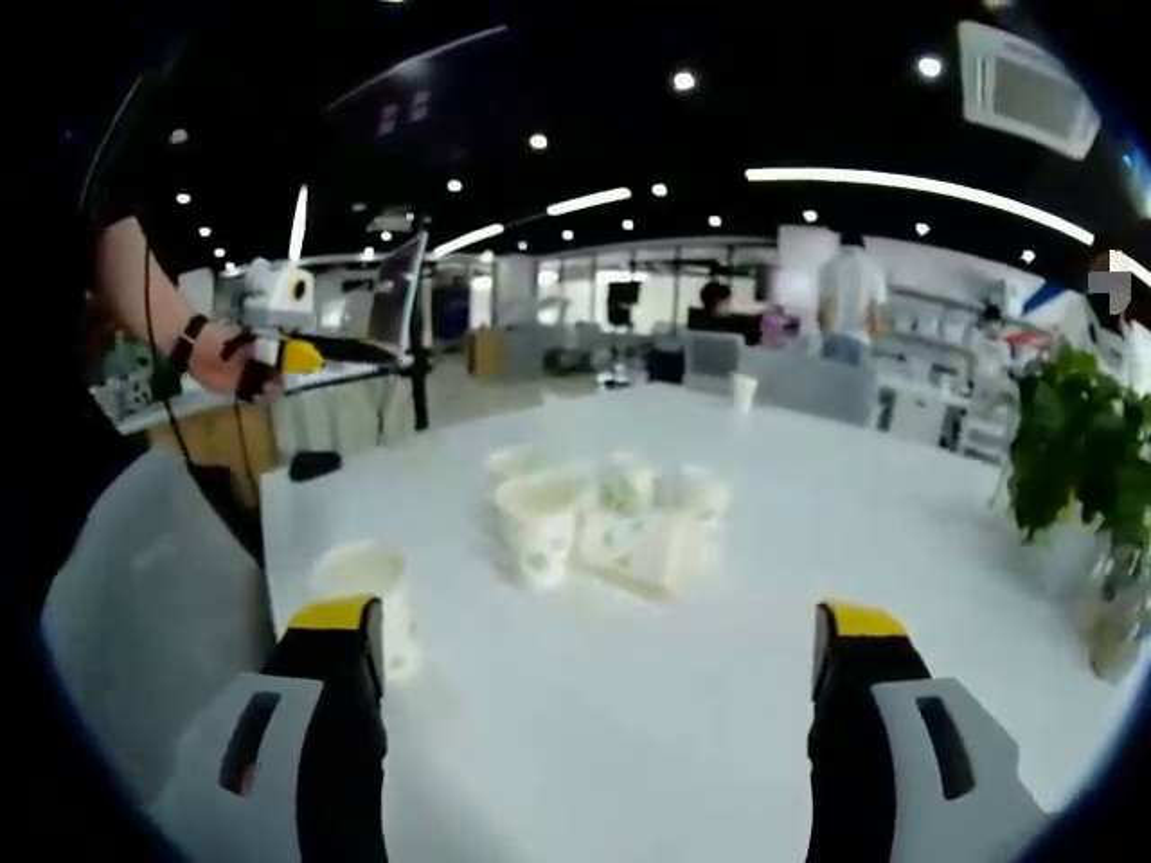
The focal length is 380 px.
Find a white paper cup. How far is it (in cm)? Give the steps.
Location: (542, 504)
Edge pixels: (539, 474), (557, 582)
Size in pixels = √((557 − 539)² + (582 − 474)²) = 109 px
Actual size ≈ 9.8 cm
Distance from the camera = focal length × actual size ÷ size in pixels = 380 × 9.8 ÷ 109 = 34.2 cm
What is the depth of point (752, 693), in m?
0.20
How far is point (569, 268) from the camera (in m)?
5.67
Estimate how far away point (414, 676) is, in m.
0.20
